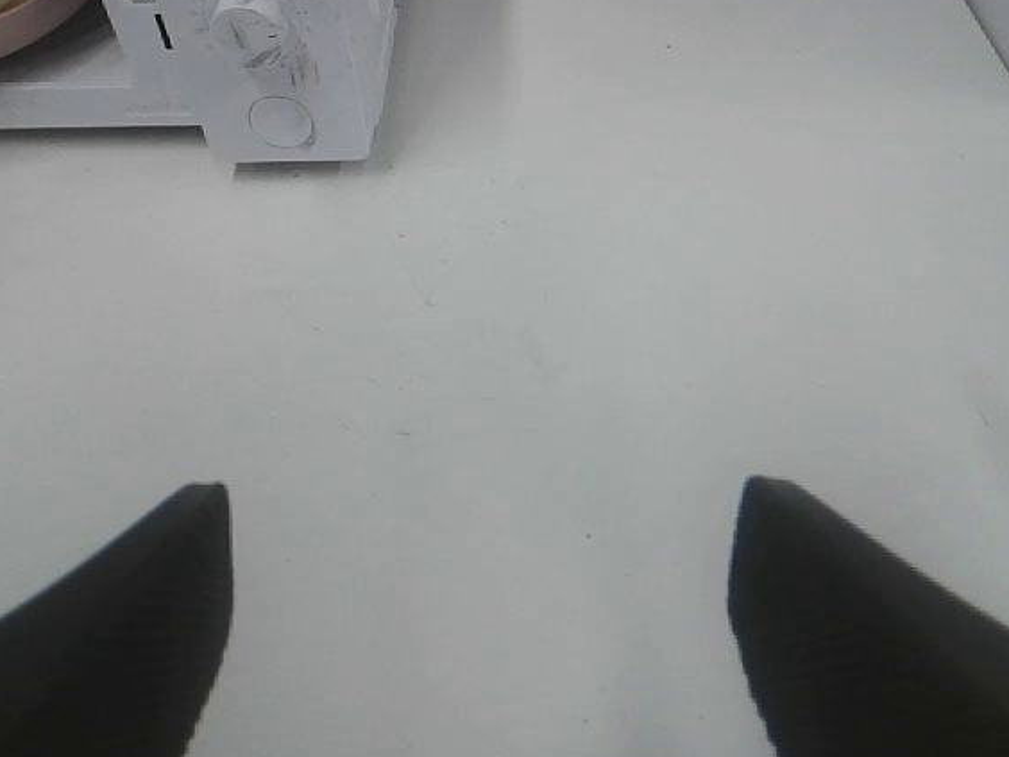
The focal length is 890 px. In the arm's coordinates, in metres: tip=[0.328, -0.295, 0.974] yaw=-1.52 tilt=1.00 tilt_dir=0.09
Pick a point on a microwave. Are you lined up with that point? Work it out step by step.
Microwave: at (321, 25)
Spot straight below the gripper: below the picture
Offset right in the picture ≈ -0.083 m
Offset up in the picture ≈ 0.339 m
Picture right, in the arm's axes = (cos(yaw), sin(yaw)) = (cos(-1.52), sin(-1.52)) = (0.051, -0.999)
Picture up, in the arm's axes = (-sin(yaw), cos(yaw)) = (0.999, 0.051)
Move = offset right × picture right + offset up × picture up = -0.083 × (0.051, -0.999) + 0.339 × (0.999, 0.051) = (0.334, 0.100) m
New position = tip + move = (0.328, -0.295) + (0.334, 0.100) = (0.662, -0.195) m
Distance to move = √(0.334² + 0.100²) = 0.349 m
Lined up (within 0.02 m)? 0.349 ≥ 0.02, so no
